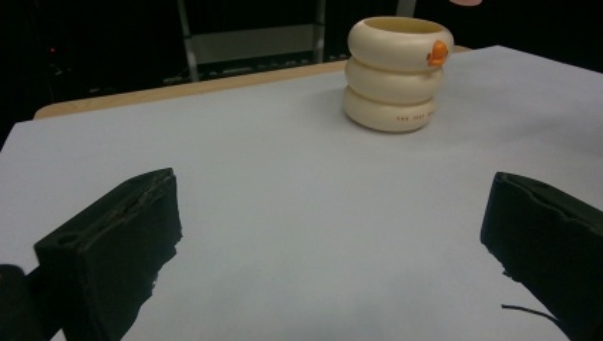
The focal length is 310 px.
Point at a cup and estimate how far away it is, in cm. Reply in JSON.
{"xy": [400, 46], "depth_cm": 27.6}
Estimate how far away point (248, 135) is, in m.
0.32
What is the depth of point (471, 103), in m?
0.40
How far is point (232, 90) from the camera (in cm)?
41.6
